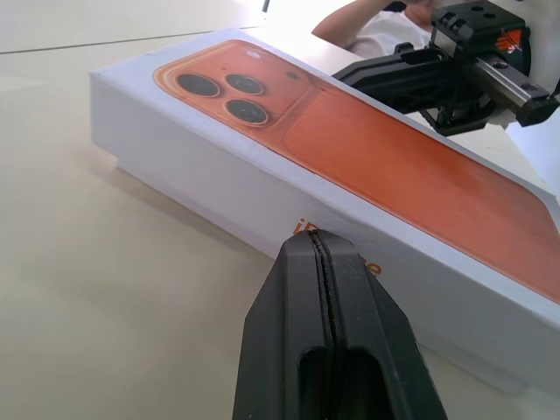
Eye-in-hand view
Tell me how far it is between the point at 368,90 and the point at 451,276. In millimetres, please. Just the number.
105
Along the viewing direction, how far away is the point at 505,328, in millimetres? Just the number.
100
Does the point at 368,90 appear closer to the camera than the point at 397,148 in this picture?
No
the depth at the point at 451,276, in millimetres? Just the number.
94
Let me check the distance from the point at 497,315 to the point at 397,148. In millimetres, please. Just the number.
68
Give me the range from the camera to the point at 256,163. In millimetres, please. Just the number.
99
